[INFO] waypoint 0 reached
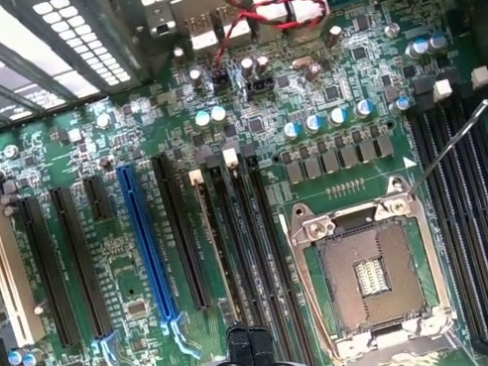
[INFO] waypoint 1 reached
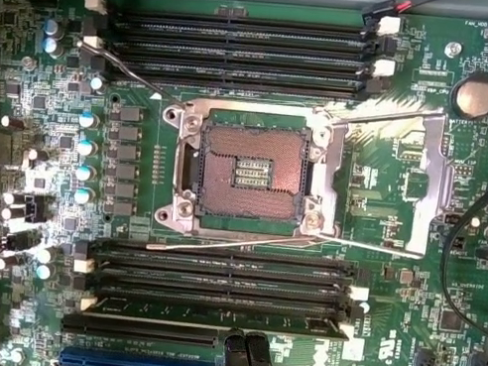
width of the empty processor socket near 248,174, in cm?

The empty processor socket near 248,174: about 5.7 cm.

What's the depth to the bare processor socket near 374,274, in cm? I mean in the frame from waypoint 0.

It's roughly 22.1 cm from the lens.

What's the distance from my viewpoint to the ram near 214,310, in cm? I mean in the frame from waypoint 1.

Estimated at 21.5 cm.

